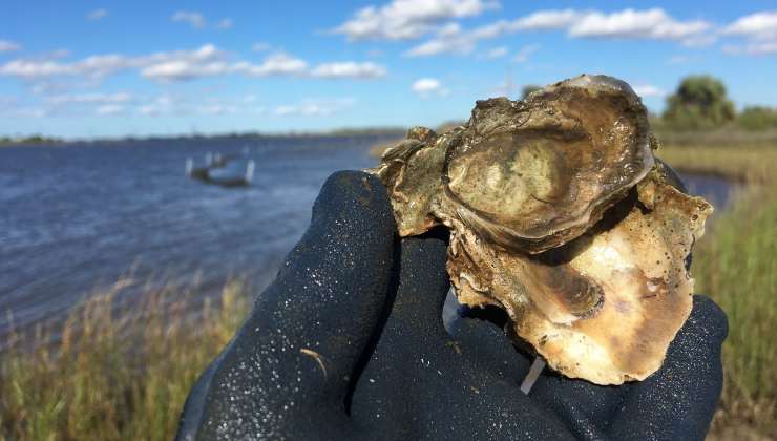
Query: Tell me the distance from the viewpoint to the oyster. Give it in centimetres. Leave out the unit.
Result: 20.5
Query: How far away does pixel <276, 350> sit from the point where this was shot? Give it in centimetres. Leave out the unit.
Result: 17.2
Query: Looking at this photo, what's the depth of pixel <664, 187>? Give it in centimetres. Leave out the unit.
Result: 21.6
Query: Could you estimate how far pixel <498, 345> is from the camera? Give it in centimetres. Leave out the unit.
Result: 22.3
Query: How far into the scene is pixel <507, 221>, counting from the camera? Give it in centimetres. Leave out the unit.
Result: 20.8
